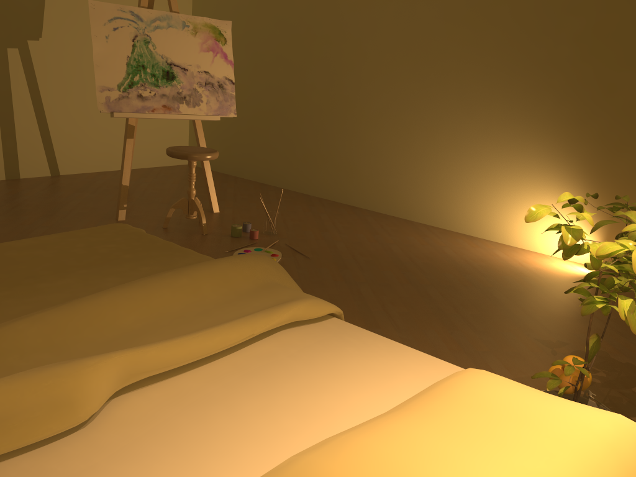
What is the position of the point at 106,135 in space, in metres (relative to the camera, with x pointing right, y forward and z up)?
(-2.07, 5.40, 1.01)

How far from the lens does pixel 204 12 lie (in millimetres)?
5733

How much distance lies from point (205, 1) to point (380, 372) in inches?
208

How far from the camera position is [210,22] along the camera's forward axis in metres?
4.12

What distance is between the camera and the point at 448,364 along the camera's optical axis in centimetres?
149

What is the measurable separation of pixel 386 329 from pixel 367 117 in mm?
2650

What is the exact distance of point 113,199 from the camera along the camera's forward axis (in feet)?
14.5

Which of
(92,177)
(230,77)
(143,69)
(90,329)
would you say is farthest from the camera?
(92,177)

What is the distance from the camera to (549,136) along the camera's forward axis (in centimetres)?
390

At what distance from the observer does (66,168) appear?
515 centimetres

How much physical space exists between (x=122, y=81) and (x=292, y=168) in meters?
1.99

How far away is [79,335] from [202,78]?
10.2 ft

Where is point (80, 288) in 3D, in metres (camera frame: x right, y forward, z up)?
(-0.71, 1.65, -0.15)

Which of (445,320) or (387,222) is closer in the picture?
(445,320)

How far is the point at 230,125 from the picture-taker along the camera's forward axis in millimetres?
5777

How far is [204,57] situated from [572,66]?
261 cm

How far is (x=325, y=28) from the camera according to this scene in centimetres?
487

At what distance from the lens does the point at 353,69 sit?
477 cm

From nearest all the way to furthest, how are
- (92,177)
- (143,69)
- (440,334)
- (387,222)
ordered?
(440,334) → (143,69) → (387,222) → (92,177)

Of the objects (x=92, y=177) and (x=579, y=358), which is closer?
(x=579, y=358)

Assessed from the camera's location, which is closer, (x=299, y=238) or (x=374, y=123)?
(x=299, y=238)

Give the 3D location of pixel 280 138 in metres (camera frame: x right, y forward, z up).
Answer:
(-0.37, 5.40, 0.98)

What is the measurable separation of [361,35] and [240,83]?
4.89 ft
